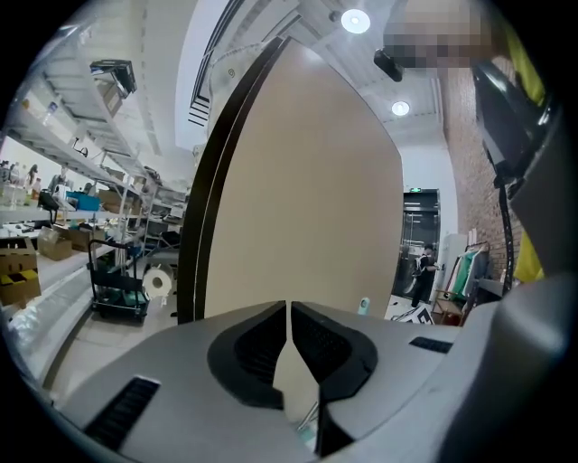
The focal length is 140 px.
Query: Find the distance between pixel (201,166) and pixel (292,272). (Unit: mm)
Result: 251 millimetres
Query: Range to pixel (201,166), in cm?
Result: 18.7 centimetres
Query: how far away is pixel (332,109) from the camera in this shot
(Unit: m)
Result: 0.315 metres
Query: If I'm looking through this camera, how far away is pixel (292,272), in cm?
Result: 26.7 centimetres
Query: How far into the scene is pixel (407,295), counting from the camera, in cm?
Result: 334.6 centimetres
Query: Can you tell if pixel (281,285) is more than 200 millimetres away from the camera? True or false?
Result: True
